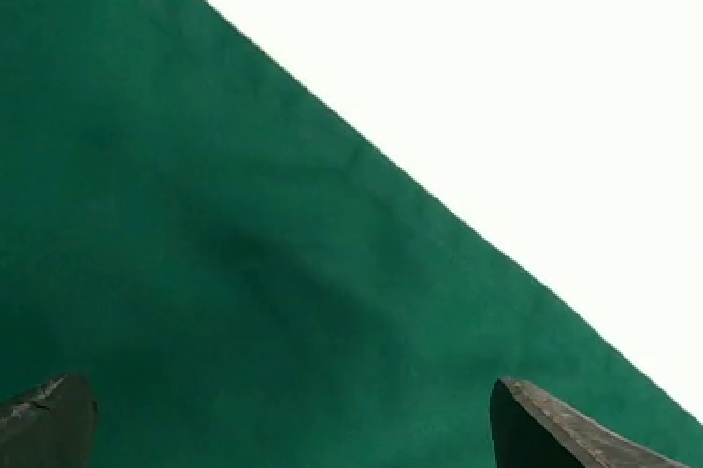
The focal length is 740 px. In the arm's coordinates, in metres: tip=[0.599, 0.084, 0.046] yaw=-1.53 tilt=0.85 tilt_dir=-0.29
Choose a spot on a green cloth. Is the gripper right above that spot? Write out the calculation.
Green cloth: pixel (19, 169)
Spot straight below the gripper: (253, 372)
Offset right in the image ~ -0.050 m
Offset up in the image ~ 0.046 m
Image right, in the arm's axes = (cos(yaw), sin(yaw)) = (cos(-1.53), sin(-1.53)) = (0.041, -0.999)
Image up, in the arm's axes = (-sin(yaw), cos(yaw)) = (0.999, 0.041)
Move = offset right * image right + offset up * image up = -0.050 * (0.041, -0.999) + 0.046 * (0.999, 0.041) = (0.044, 0.052) m
Goal = tip + move = (0.599, 0.084) + (0.044, 0.052) = (0.643, 0.136) m
Length of the move = sqrt(0.044**2 + 0.052**2) = 0.068 m
Lined up (within 0.02 m)? 0.068 >= 0.02, so no
